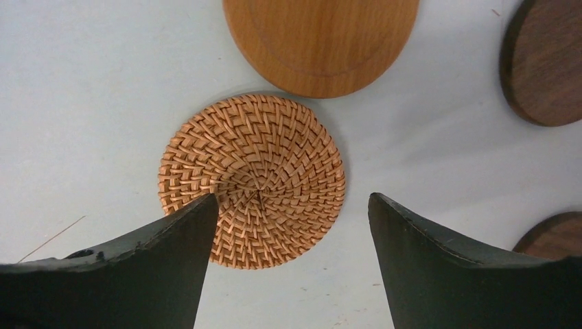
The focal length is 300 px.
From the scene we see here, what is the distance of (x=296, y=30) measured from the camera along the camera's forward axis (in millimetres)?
134

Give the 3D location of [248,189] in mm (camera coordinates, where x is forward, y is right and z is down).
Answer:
(153, -23, 12)

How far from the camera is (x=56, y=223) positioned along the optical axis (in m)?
0.148

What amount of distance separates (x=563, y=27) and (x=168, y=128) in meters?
0.213

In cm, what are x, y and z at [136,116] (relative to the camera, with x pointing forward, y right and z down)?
(13.8, -7.4, -2.3)

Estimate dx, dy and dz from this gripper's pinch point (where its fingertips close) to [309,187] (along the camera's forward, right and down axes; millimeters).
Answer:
(9, 9, -5)

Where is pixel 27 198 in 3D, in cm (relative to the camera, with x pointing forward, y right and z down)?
(14.2, -12.9, 1.6)

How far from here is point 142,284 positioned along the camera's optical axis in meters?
0.076

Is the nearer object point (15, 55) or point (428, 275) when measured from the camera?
point (428, 275)

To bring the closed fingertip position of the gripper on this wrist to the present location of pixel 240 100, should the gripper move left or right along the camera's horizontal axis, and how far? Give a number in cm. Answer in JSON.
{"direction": "left", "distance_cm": 2.5}

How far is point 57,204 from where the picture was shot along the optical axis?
0.145 m

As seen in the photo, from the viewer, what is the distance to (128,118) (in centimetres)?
13.8

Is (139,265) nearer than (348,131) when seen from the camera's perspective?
Yes

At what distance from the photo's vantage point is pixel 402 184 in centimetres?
17.8

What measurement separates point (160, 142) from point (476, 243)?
0.448ft

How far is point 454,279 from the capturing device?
70 mm

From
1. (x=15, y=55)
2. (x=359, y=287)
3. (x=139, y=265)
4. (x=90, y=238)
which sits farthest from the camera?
(x=359, y=287)

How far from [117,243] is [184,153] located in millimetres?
66

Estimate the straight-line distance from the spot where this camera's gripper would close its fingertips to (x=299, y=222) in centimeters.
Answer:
2.2

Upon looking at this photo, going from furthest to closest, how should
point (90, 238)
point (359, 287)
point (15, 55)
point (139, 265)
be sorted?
point (359, 287), point (90, 238), point (15, 55), point (139, 265)

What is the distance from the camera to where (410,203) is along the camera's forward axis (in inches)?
7.23

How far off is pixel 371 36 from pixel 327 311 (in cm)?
17.3

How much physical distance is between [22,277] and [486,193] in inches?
8.81

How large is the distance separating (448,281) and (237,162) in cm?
10.4

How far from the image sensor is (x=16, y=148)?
134 mm

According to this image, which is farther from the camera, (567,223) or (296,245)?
(567,223)

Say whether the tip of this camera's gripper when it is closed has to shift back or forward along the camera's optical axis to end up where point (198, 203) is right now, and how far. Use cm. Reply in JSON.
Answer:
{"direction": "back", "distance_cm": 2.6}
